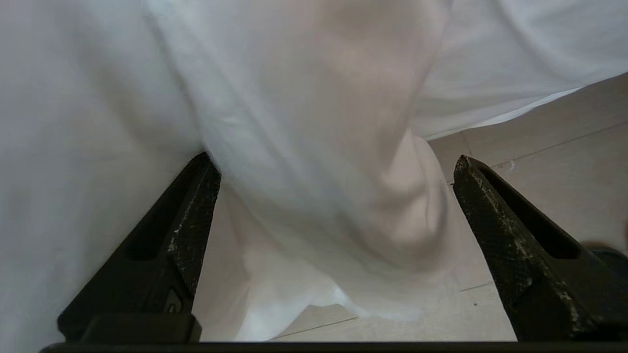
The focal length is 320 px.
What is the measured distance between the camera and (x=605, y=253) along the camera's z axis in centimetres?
52.1

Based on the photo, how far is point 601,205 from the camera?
534 millimetres

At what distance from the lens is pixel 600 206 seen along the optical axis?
534mm

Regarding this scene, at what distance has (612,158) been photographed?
1.740 feet

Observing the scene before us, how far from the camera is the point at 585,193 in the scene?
53.9cm
